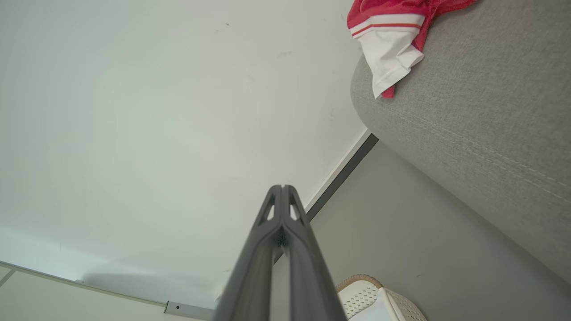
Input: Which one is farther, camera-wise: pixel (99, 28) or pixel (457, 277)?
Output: pixel (99, 28)
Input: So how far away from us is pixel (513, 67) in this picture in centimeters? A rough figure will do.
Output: 16
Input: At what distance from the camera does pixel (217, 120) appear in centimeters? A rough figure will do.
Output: 68
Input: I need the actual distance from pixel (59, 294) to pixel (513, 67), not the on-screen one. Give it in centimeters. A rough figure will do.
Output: 120
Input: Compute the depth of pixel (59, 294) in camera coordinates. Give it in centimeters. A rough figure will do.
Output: 70
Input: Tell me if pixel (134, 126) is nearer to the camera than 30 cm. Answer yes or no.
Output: no
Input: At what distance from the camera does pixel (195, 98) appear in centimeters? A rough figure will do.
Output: 64
